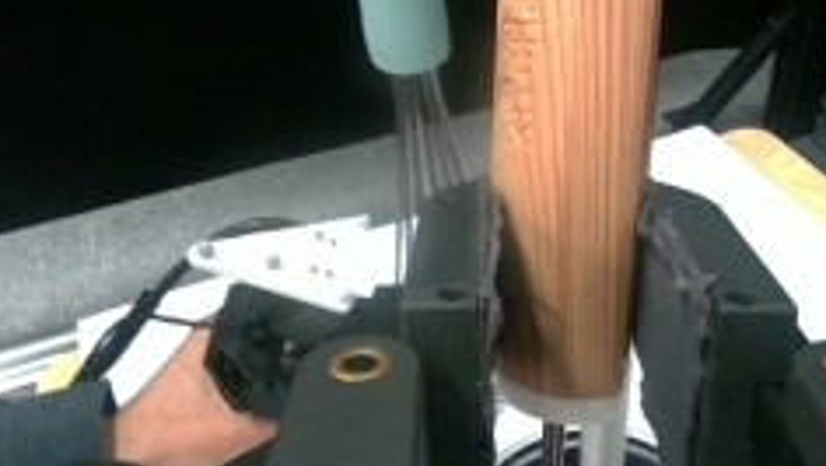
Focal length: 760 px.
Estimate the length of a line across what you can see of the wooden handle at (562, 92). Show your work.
True span ≈ 2.0 cm
Edge pixels: (494, 88), (647, 98)
Span in the image = √((647 - 494)² + (98 - 88)²) = 153 px
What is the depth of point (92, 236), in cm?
154.6
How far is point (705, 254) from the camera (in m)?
0.085
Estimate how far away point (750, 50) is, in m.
1.526
